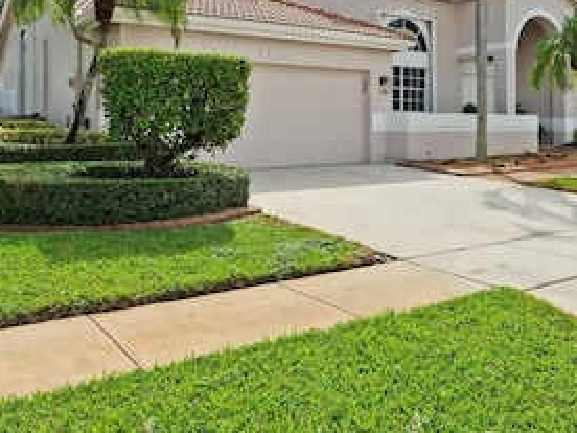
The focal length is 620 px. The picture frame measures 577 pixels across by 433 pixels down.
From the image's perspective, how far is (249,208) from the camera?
9944 millimetres

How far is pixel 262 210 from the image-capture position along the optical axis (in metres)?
10.3

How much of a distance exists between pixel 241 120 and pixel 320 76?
7.77 meters

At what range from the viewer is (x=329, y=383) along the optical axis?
3.84m

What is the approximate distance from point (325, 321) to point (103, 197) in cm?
441

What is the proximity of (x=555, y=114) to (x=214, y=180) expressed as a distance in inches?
801

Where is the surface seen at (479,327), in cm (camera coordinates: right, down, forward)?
(146, 83, 471)

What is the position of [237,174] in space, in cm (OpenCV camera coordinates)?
(-76, -67, 977)

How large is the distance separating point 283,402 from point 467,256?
13.7 ft

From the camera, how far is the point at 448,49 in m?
23.0

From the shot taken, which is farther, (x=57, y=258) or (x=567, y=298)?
(x=57, y=258)

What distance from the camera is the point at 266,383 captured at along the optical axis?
12.7ft

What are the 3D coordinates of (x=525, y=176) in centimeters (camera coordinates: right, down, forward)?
(601, -101, 1523)

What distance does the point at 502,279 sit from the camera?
6.21 m

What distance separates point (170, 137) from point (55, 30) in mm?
11714

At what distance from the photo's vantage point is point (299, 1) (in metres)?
22.6

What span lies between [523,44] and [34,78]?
1933cm

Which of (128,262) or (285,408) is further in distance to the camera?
(128,262)

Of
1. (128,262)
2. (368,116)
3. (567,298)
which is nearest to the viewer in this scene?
(567,298)

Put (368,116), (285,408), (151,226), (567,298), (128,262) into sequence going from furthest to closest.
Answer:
(368,116) > (151,226) > (128,262) > (567,298) > (285,408)

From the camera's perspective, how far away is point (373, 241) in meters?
8.00

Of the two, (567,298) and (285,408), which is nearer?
(285,408)

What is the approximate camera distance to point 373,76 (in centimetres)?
1795
